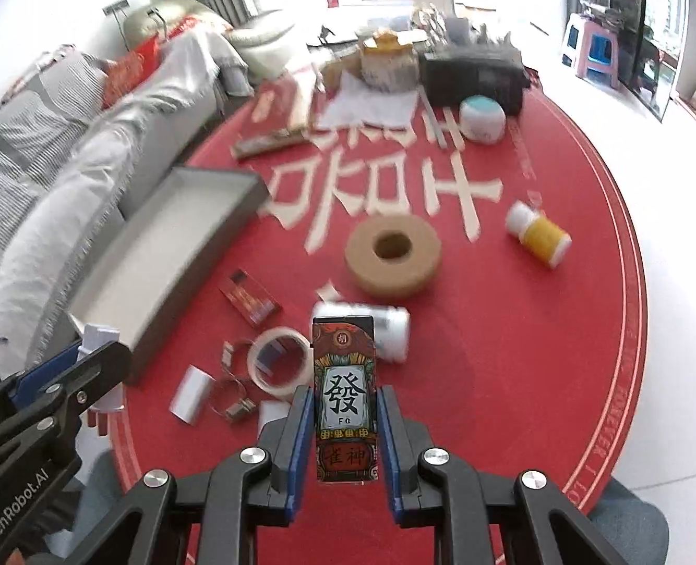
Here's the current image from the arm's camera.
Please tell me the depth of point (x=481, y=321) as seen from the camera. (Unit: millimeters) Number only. 257
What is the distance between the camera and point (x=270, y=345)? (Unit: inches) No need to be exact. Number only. 10
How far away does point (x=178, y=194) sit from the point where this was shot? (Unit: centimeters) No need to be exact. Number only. 45
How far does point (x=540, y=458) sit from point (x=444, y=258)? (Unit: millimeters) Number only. 199
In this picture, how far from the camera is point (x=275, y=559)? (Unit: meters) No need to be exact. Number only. 0.18
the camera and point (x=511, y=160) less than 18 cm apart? No
